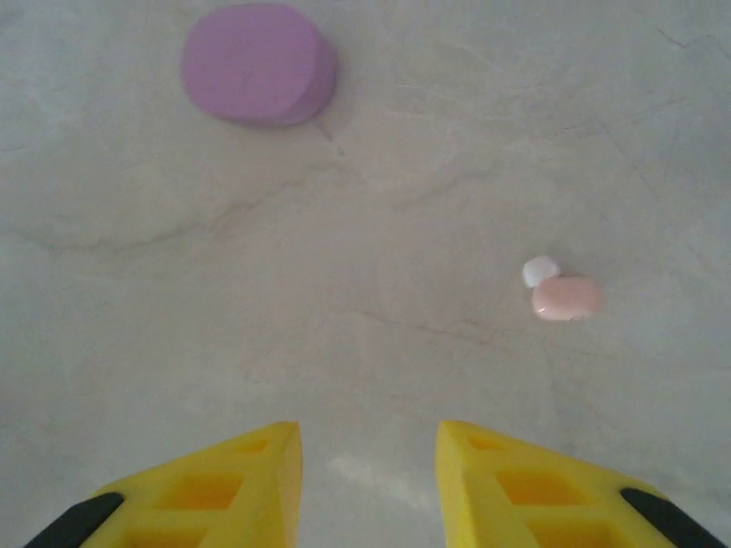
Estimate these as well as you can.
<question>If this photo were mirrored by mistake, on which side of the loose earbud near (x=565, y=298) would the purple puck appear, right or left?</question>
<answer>right</answer>
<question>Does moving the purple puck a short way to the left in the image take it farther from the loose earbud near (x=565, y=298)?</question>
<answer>yes</answer>
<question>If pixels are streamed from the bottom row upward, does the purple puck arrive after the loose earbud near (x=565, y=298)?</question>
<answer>yes</answer>
